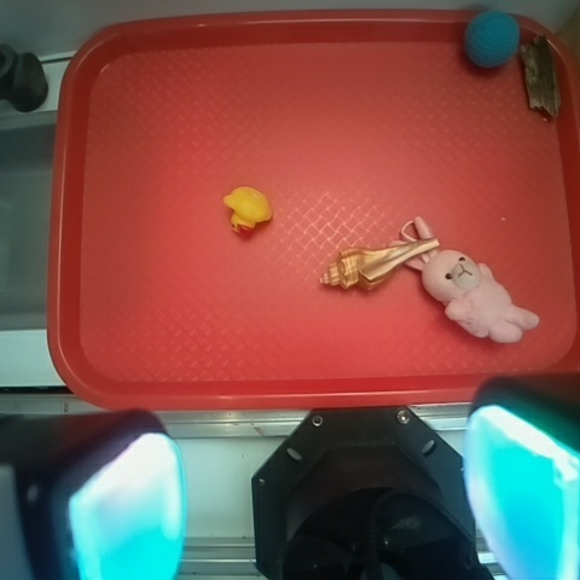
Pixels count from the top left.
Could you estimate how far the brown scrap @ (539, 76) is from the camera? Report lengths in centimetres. About 28.8 cm.
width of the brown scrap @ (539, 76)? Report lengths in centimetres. About 2.4 cm.
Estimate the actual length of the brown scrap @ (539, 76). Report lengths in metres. About 0.056 m.
